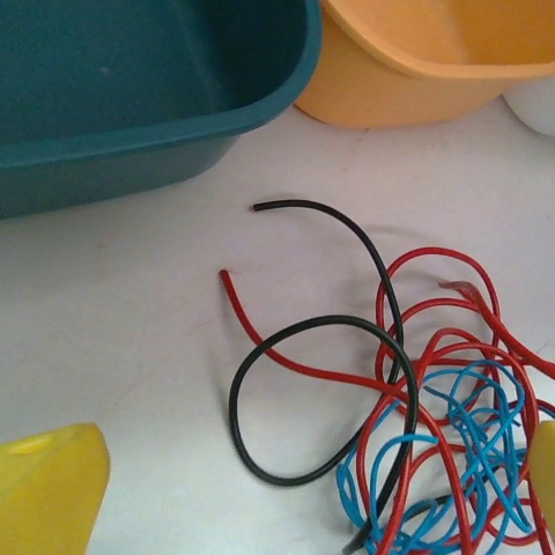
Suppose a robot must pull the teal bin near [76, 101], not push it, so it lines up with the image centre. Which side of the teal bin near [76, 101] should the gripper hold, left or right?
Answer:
Right
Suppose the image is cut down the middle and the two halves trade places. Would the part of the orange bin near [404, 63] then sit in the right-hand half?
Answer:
No
